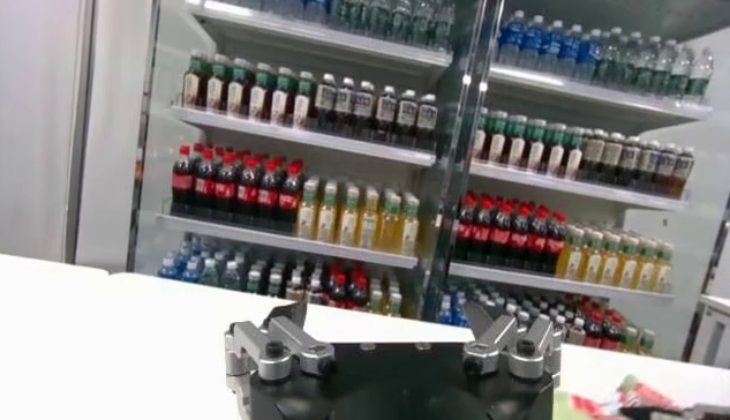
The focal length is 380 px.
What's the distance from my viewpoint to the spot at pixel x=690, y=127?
1.46 meters
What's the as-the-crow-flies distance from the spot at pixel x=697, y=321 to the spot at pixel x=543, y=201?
0.67 meters
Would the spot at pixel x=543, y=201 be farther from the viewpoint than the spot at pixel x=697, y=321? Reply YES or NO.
YES
